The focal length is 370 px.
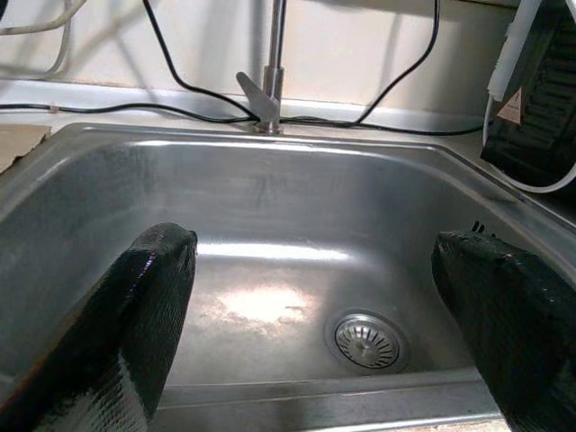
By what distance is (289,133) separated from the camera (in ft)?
1.742

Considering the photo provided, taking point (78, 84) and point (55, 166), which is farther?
point (78, 84)

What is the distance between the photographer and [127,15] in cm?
48.1

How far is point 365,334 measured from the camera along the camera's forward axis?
475 millimetres

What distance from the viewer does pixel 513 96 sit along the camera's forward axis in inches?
17.99

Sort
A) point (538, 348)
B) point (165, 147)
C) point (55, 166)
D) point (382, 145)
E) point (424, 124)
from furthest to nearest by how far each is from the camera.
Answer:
point (424, 124)
point (382, 145)
point (165, 147)
point (55, 166)
point (538, 348)

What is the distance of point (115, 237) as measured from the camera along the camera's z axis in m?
0.456

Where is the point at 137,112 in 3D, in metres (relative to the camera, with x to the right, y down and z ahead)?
(-0.223, -0.146, 0.530)

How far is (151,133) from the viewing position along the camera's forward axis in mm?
468

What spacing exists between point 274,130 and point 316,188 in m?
0.102

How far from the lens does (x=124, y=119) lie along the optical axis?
1.661ft

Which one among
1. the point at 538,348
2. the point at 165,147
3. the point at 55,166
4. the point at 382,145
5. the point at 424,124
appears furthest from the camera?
the point at 424,124

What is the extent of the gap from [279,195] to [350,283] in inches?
6.51

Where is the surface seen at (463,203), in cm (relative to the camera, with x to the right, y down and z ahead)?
(21.0, -0.8, 42.8)

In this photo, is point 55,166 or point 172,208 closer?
point 55,166

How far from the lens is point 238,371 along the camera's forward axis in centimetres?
39.9

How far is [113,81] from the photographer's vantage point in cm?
52.0

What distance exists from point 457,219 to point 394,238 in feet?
0.352

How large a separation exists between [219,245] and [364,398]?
1.278 ft

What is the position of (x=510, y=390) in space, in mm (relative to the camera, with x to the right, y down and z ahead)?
(44, 35, 71)

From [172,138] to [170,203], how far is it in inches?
3.49

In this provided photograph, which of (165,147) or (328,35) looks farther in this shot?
(328,35)

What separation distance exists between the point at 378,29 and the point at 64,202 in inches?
18.94
